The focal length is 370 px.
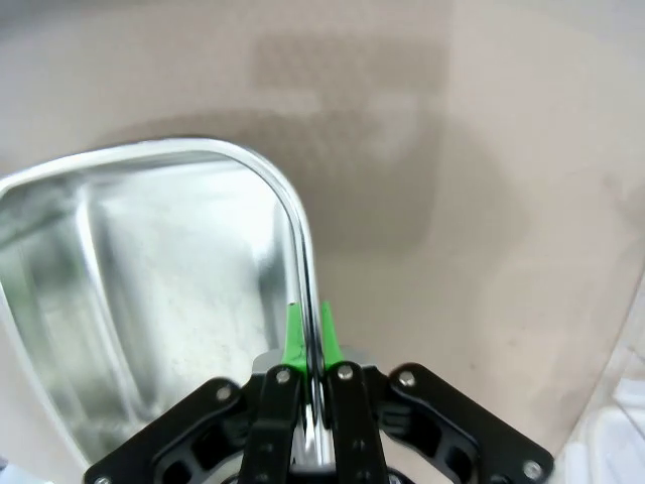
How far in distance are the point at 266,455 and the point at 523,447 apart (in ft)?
0.201

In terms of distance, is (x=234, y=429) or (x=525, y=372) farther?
(x=525, y=372)

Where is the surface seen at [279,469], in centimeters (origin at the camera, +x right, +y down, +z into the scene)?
(-0.9, 4.8, 7.0)

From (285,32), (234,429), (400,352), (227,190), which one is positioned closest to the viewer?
(234,429)

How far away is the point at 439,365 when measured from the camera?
19.1cm

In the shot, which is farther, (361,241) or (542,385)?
(542,385)

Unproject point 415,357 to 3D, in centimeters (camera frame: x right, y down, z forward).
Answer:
(5.1, 5.8, 18.9)

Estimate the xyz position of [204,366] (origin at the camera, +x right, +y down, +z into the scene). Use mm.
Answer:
(-66, 65, 191)

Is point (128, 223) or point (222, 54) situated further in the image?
point (128, 223)

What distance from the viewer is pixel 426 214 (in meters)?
0.161

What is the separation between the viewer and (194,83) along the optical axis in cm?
14.5

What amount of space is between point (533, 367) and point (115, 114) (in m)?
0.269

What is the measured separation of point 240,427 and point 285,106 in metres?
0.123

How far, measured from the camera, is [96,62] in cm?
14.1

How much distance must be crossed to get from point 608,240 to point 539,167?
0.065 metres

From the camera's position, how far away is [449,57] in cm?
13.4

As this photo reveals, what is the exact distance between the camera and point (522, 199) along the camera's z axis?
0.154 metres

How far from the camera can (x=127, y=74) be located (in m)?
0.144

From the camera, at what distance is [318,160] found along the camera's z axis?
0.155m

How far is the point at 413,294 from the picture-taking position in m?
0.176

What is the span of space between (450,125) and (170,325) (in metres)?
0.170

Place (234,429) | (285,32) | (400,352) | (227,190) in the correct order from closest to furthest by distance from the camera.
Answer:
(234,429) < (285,32) < (227,190) < (400,352)

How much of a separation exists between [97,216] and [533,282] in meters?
0.228
